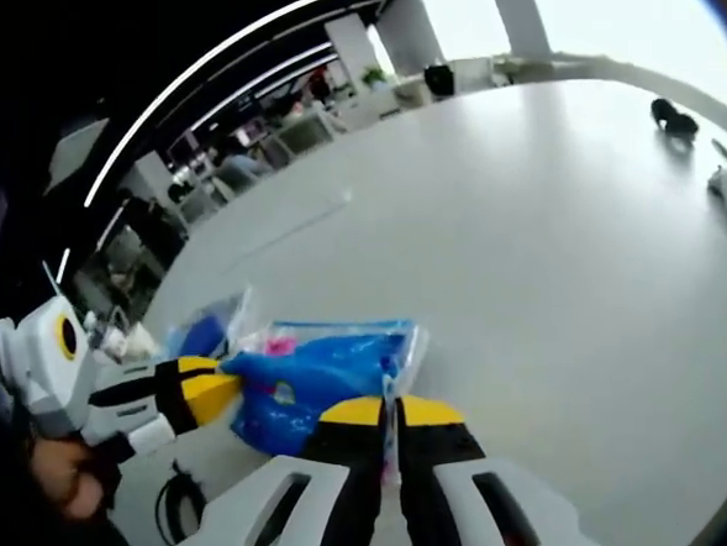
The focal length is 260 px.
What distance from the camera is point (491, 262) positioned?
0.216 metres

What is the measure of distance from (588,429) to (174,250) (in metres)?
3.801

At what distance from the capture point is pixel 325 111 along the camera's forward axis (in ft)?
5.687

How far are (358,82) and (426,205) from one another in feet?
18.222

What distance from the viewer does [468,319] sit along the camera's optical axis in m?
0.190

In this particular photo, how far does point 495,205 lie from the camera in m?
0.268

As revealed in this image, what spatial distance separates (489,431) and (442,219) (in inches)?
9.11

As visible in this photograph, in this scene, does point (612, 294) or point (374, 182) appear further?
point (374, 182)

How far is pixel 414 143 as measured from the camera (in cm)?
52.3

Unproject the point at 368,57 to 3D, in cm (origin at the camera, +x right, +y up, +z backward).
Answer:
(-2.9, 439.2, -397.6)

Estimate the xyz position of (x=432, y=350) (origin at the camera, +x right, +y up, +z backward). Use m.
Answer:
(0.051, -0.058, -0.185)

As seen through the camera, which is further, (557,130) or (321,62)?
(321,62)

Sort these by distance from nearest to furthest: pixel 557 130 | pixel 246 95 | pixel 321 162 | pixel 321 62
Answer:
pixel 557 130 → pixel 321 162 → pixel 246 95 → pixel 321 62

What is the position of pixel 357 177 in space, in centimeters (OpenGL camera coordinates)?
(-1.5, 19.2, -49.9)

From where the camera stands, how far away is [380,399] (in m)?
0.102

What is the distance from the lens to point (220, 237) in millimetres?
667

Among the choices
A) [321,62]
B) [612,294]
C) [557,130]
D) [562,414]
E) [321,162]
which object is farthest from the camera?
[321,62]

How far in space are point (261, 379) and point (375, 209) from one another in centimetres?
28.5

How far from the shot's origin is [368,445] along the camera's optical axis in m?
0.069

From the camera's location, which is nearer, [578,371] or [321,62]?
[578,371]

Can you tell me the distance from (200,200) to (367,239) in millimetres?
2917

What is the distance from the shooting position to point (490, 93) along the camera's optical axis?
2.371 ft

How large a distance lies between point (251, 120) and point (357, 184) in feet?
10.276
